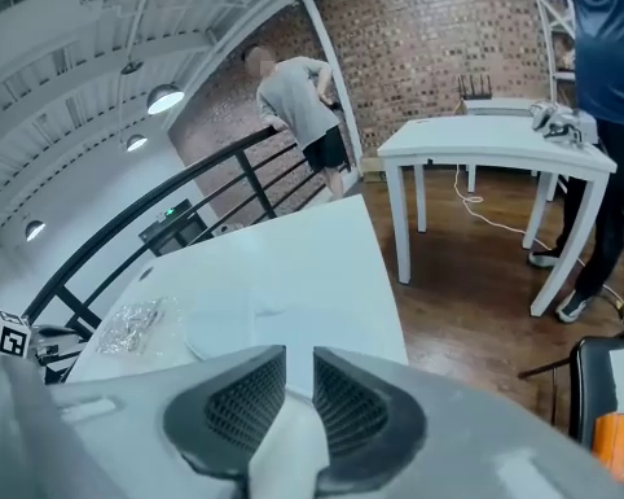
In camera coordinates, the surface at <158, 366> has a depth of 9 in.
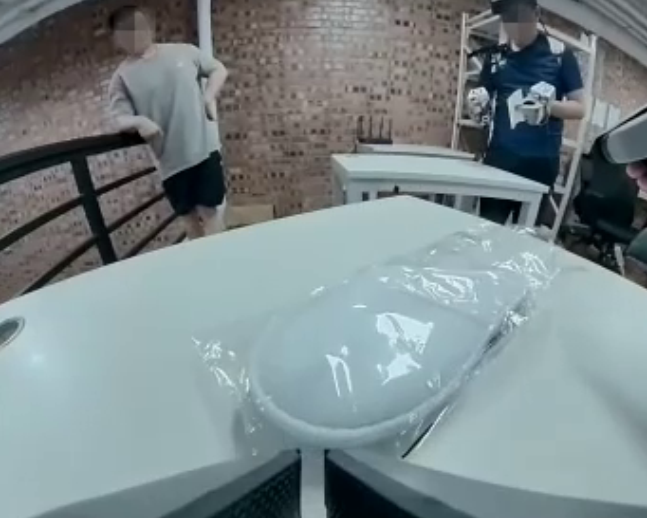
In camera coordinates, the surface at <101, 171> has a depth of 93 in.
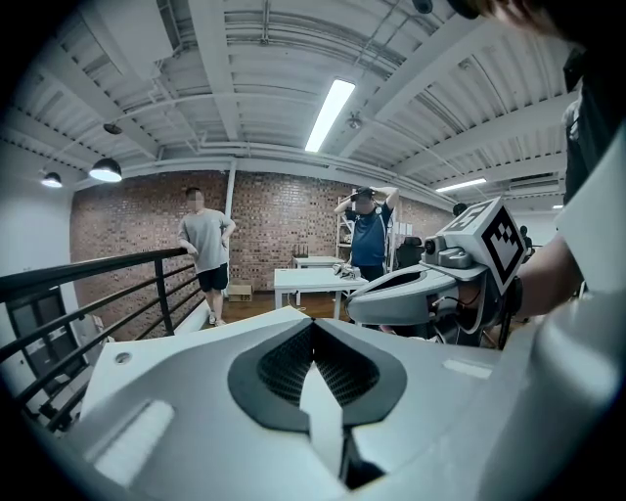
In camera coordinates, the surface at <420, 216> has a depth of 147 in.
